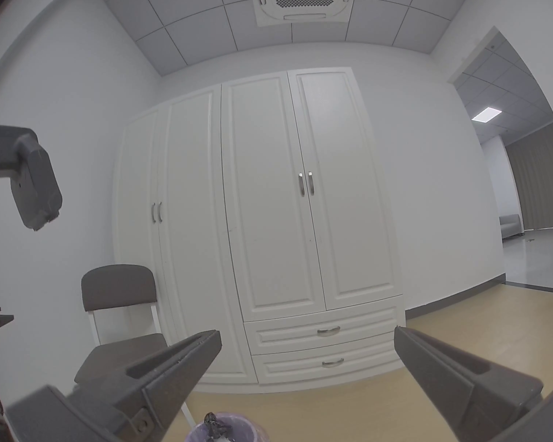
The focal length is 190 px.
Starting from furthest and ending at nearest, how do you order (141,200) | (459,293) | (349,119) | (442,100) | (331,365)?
(442,100), (459,293), (141,200), (349,119), (331,365)

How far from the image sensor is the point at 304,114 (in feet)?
3.034

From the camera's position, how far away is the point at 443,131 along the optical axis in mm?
1318

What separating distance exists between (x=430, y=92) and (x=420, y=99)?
0.791 feet

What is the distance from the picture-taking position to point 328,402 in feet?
2.047

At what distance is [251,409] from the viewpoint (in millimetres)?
662

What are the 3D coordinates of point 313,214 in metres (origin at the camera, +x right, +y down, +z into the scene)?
(0.169, -0.033, 0.855)

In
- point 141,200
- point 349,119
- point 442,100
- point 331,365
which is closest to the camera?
point 331,365

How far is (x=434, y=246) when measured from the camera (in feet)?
4.039

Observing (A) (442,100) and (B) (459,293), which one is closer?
(B) (459,293)

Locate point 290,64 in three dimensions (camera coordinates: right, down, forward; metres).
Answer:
(0.076, -1.306, 1.339)

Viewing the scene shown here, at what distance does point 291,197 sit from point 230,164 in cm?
35.2

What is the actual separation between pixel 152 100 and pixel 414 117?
7.821ft

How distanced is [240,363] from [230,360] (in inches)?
2.18

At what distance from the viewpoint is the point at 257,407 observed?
67.3 centimetres

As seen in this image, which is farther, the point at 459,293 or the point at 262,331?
the point at 459,293

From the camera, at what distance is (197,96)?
3.385 feet

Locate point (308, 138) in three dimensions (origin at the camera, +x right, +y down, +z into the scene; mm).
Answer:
(150, -414, 905)

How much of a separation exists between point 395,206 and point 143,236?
67.68 inches

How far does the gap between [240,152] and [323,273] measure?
716mm

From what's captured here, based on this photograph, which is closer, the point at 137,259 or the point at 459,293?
the point at 137,259

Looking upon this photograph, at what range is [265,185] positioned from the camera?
2.949 ft

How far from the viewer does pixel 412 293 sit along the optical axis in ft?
3.991
